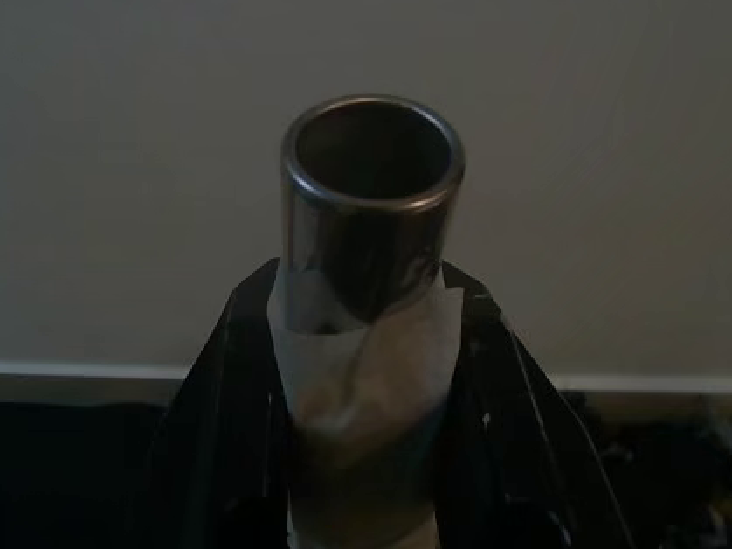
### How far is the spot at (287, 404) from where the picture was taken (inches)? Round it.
3 in

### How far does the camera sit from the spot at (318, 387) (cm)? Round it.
7 cm

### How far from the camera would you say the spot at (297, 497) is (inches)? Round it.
3 in

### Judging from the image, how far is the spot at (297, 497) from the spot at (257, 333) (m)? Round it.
0.02 m

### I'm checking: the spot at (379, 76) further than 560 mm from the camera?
no

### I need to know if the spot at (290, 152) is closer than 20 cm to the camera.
yes

